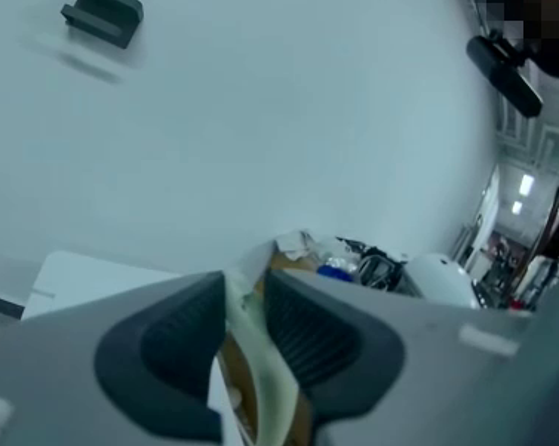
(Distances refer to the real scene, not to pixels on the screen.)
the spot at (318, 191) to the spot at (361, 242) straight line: 48.3 cm
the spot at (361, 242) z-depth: 118.0 cm
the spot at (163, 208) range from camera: 59.4 cm
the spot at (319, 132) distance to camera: 71.7 cm
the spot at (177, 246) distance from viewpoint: 68.5 cm
